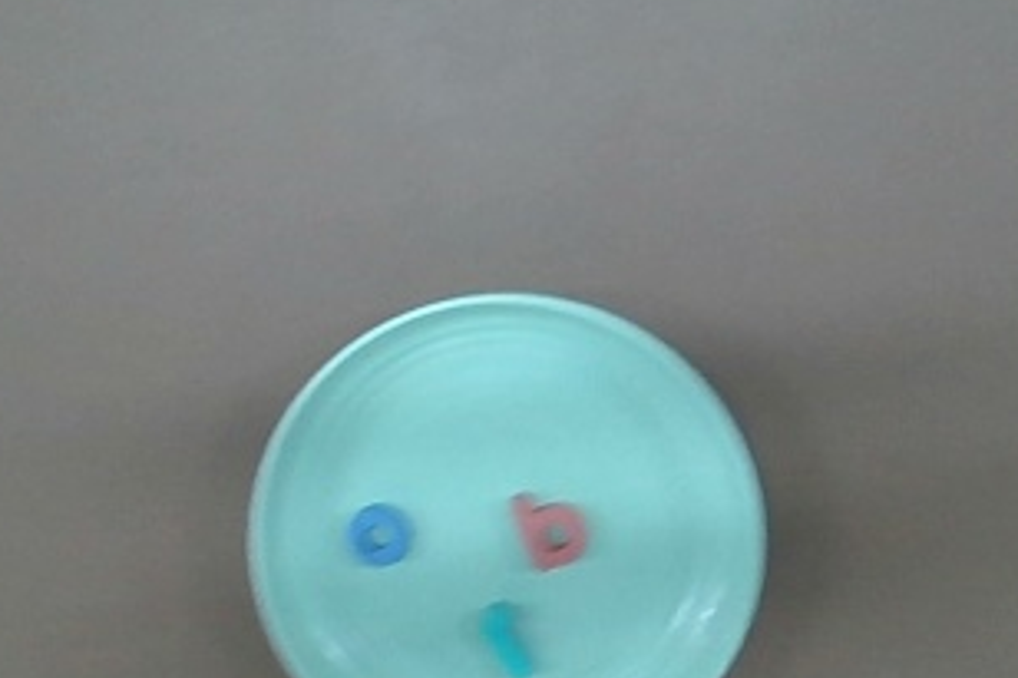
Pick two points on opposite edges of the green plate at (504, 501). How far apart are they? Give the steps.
Actual span ~ 19.9 cm
Edges: (249, 540), (765, 540)
Apparent span = 765 - 249 = 516 px
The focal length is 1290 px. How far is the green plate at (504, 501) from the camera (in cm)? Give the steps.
Depth = focal length * actual span / apparent span = 1290 * 19.9 / 516 = 49.7 cm
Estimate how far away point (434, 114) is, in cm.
49.5
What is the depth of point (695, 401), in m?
0.487
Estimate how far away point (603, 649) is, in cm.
52.0
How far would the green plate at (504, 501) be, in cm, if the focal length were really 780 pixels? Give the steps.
Depth = focal length * actual span / apparent span = 780 * 19.9 / 516 = 30.1 cm
